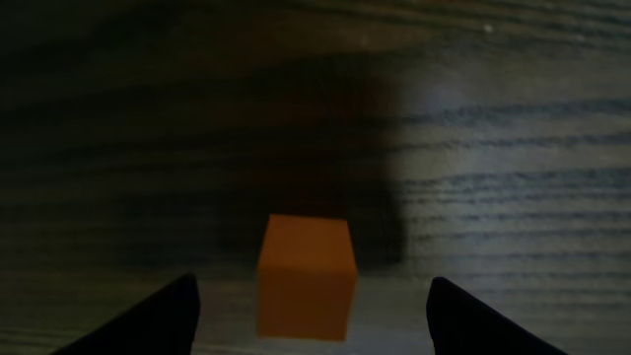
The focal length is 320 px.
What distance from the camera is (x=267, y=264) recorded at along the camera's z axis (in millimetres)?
76

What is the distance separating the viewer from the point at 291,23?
0.081m

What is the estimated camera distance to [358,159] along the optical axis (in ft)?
0.306

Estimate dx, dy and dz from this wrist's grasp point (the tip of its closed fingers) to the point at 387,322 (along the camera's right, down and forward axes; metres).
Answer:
(0.028, 0.017, 0.018)

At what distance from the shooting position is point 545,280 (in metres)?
0.108

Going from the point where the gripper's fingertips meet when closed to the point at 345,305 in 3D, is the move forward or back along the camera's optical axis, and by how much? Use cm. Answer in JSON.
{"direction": "back", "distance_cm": 1.9}

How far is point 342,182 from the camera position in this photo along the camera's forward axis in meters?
0.096

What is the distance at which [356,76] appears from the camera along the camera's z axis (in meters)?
0.085

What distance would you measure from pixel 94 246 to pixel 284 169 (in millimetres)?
69

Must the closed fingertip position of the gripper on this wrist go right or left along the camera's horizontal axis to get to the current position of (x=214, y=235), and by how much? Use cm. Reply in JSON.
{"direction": "left", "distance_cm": 3.1}

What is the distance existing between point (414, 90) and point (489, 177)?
0.036 meters

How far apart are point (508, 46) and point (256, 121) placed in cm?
6.9

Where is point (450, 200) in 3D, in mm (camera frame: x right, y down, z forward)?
(43, 7, 98)

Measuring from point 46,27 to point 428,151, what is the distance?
0.107 meters

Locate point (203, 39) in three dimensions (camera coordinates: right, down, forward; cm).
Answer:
(-2.7, -3.6, 8.2)

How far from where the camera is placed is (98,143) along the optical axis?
0.303ft

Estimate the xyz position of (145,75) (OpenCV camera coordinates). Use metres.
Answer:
(-0.044, -0.028, 0.085)

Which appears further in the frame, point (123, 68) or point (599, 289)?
point (599, 289)

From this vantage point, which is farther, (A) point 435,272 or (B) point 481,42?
(A) point 435,272

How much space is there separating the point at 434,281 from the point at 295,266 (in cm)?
4.6

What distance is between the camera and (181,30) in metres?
0.081

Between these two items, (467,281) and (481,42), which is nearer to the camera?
(481,42)

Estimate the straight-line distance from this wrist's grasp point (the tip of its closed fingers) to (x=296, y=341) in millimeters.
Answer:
35

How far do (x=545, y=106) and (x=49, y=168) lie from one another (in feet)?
0.475

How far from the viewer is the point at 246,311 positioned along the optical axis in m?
0.114
